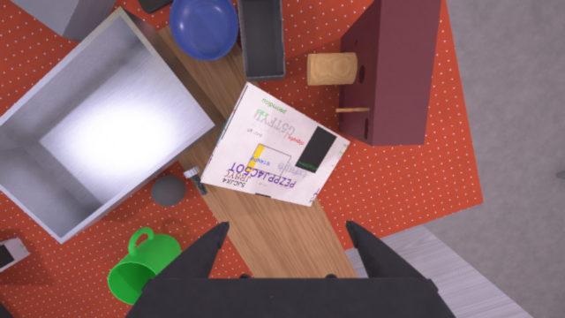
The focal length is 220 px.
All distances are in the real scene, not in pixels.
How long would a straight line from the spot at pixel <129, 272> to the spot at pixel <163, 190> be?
8 in.
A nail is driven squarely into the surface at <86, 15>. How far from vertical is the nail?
90°.
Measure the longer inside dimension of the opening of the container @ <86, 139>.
13 in.
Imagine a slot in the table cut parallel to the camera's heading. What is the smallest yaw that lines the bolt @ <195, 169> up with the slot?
21°.
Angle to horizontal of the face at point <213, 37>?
0°.
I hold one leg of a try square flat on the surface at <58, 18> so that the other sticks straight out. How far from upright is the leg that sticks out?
0°.
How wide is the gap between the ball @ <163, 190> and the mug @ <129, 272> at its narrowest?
2 in.
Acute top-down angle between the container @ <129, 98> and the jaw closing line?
35°.
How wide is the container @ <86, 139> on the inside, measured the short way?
7 in.
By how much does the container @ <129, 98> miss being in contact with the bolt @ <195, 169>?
1 in.
